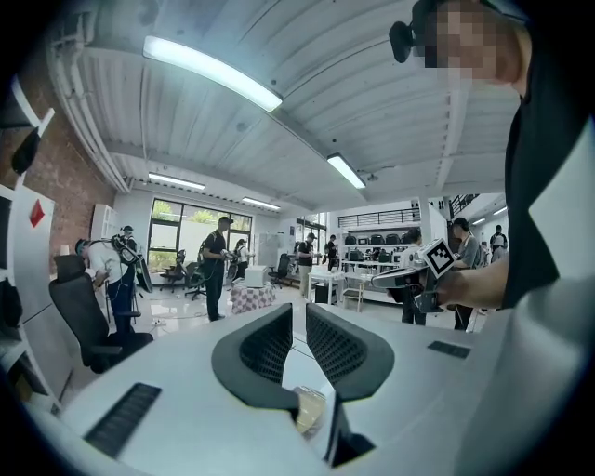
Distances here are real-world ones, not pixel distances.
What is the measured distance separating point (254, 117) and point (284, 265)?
4454 mm

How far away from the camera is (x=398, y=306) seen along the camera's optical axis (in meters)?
2.932

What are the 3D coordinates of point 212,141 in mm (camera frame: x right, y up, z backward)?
(-1444, 1555, -1860)

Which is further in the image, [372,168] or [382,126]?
[372,168]

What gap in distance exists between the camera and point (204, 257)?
2.052 m

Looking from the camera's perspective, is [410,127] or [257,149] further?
[257,149]

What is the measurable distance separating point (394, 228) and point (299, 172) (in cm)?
288.5

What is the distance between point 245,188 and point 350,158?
8.005 ft

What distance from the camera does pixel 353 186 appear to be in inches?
138.43

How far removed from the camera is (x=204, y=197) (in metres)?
4.157

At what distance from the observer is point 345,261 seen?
373.3cm

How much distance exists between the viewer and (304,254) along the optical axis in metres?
3.654

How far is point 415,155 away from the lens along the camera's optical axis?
196.9 cm

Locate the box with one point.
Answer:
[308,409]

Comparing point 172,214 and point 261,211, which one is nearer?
point 172,214

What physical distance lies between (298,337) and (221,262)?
1.956 metres

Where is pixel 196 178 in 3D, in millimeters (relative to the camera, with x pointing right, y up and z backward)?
(-2671, 1493, -3031)

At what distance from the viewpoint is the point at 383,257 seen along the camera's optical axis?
3.301 meters
